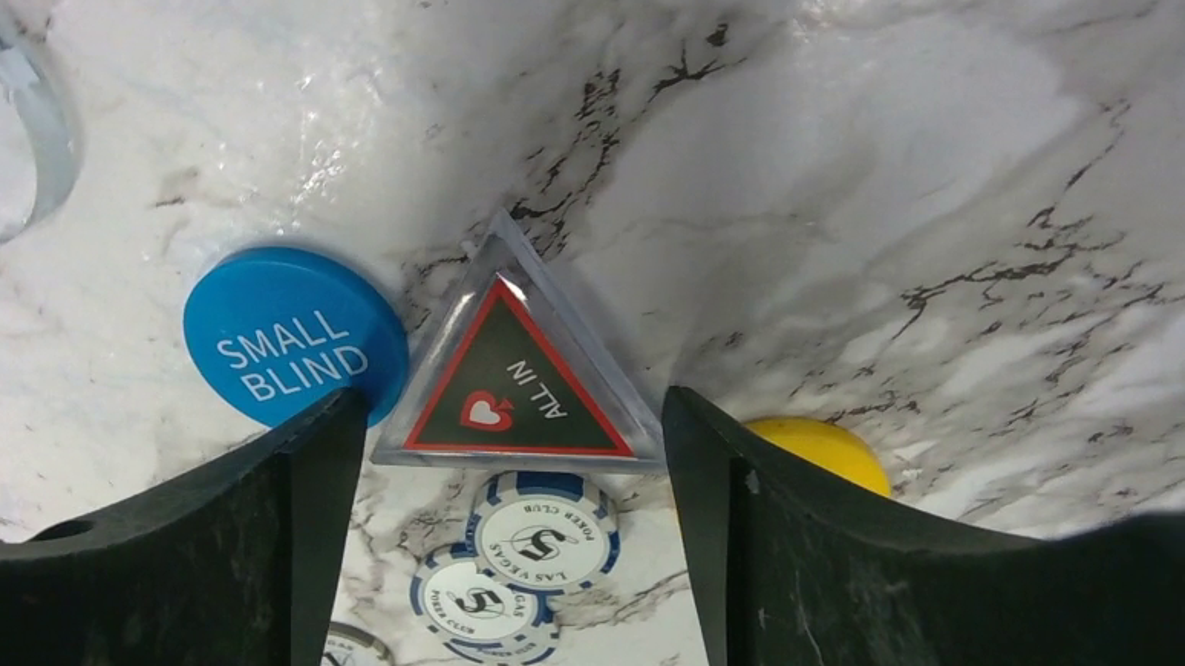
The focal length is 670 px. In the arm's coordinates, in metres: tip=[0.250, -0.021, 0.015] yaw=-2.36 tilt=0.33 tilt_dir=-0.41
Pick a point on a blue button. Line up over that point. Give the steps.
Blue button: pixel (294, 334)
Spot straight below the gripper: (516, 400)
Error right in the picture ≈ -0.047 m
Error up in the picture ≈ 0.016 m
Picture right, in the arm's axes = (cos(yaw), sin(yaw)) = (cos(-2.36), sin(-2.36)) = (-0.710, -0.704)
Picture up, in the arm's axes = (-sin(yaw), cos(yaw)) = (0.704, -0.710)
Move = error right × picture right + error up × picture up = -0.047 × (-0.710, -0.704) + 0.016 × (0.704, -0.710) = (0.045, 0.022) m
Goal = tip + move = (0.250, -0.021) + (0.045, 0.022) = (0.295, 0.001) m
Distance to move = √(0.045² + 0.022²) = 0.050 m
Lined up to begin with (within 0.02 m)? 0.050 ≥ 0.02, so no
